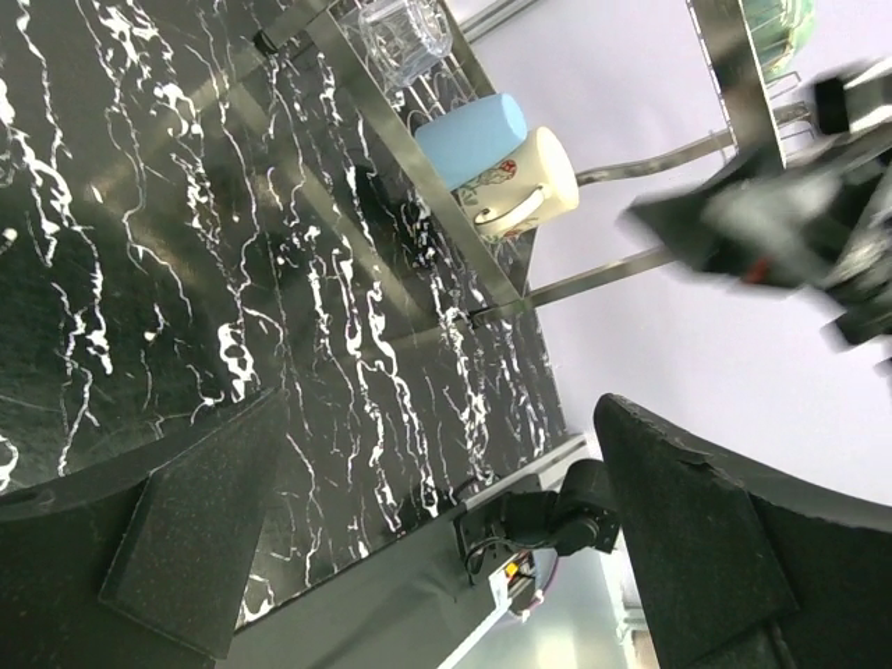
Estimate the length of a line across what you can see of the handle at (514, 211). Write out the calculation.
Actual size: about 7.7 cm
Endpoints: (481, 227), (546, 197)
Apparent size = sqrt((546 - 481)^2 + (227 - 197)^2) = 72 px
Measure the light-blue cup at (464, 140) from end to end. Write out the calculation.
Actual size: about 10.6 cm
Endpoints: (431, 161), (519, 108)
Apparent size = sqrt((519 - 431)^2 + (161 - 108)^2) = 103 px
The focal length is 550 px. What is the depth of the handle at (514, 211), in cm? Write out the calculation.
Distance = focal length * actual size / apparent size = 550 * 7.7 / 72 = 58.8 cm
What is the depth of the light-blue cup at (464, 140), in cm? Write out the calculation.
Distance = focal length * actual size / apparent size = 550 * 10.6 / 103 = 56.6 cm
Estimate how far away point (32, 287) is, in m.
0.301
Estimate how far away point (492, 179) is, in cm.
61.7
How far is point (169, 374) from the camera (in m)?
0.353
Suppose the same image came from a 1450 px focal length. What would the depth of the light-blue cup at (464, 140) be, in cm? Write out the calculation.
Distance = focal length * actual size / apparent size = 1450 * 10.6 / 103 = 149.2 cm
